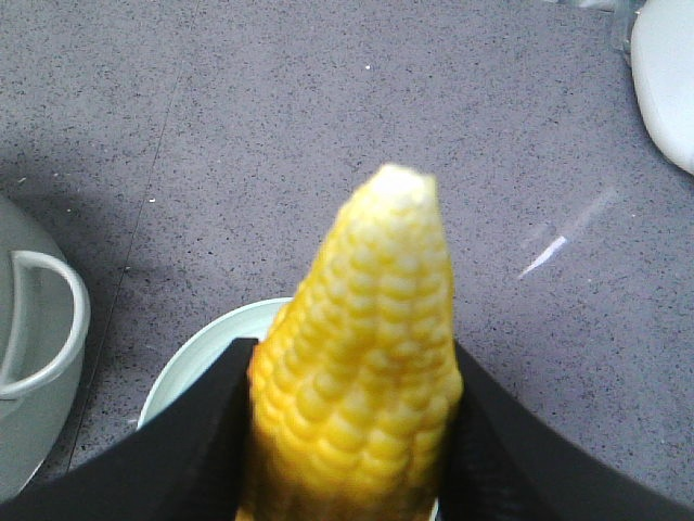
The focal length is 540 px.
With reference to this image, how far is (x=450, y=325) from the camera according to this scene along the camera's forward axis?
93 mm

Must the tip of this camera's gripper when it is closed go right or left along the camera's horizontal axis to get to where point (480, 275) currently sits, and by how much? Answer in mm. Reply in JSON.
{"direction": "right", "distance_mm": 109}

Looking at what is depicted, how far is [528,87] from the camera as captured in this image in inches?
19.92

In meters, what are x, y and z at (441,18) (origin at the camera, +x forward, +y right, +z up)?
(0.529, 0.095, 0.221)

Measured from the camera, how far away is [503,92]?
50.1 centimetres

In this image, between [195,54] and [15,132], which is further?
[195,54]

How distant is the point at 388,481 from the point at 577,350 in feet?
1.213

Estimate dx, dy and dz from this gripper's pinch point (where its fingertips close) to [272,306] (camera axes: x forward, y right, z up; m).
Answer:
(0.259, -0.051, -0.014)

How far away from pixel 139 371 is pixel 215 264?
9.3 cm

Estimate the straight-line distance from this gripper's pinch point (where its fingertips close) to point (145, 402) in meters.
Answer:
0.299

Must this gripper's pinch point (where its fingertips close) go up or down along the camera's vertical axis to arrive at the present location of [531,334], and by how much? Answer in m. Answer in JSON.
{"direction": "down", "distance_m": 0.040}

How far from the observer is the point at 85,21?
48.9cm

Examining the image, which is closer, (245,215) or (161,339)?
(161,339)

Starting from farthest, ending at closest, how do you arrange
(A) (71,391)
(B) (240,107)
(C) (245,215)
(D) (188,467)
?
1. (B) (240,107)
2. (C) (245,215)
3. (A) (71,391)
4. (D) (188,467)

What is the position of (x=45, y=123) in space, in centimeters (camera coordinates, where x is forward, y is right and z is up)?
(44.7, -24.7, 10.0)

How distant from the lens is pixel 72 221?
41.8cm

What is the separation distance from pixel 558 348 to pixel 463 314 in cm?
7.7

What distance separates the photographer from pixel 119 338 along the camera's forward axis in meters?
0.389

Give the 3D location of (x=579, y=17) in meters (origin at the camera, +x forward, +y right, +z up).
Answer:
(0.544, 0.236, 0.228)

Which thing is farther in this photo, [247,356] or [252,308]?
[252,308]

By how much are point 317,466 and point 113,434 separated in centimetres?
32.8

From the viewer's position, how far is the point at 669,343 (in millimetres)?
425

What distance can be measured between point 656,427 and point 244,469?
15.80 inches

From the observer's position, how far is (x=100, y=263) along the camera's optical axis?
40.8cm

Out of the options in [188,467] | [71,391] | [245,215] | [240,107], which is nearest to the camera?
[188,467]

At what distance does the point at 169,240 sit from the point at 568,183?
33.9 cm

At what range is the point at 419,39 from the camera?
51.7cm
